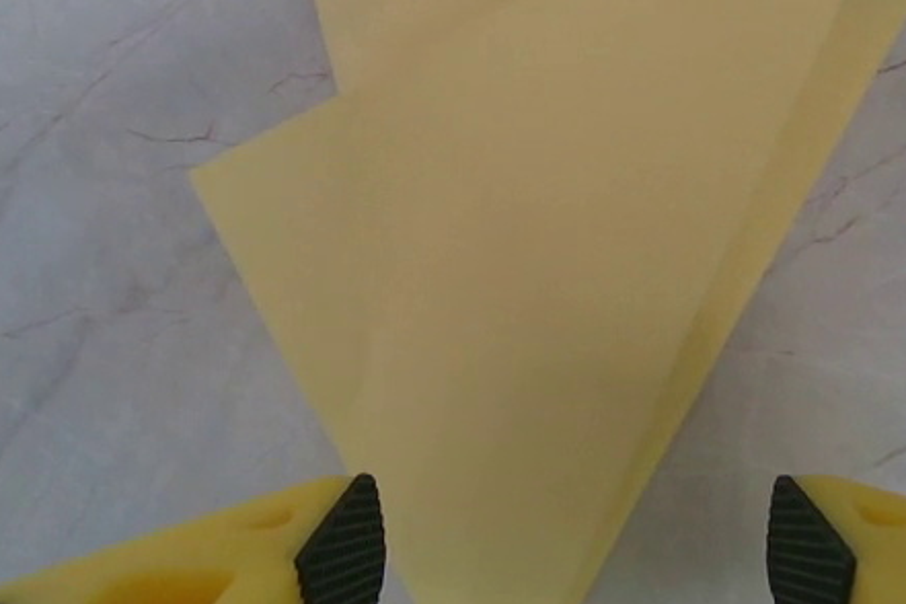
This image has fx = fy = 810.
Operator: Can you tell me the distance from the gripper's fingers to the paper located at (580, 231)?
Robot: 5.1 centimeters
